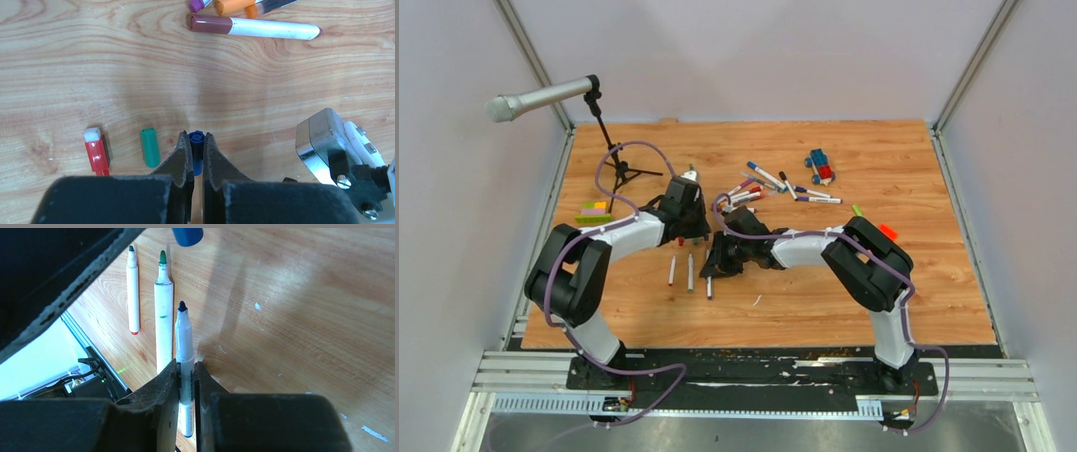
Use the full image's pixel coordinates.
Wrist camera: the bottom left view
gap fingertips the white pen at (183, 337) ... 4.5 centimeters
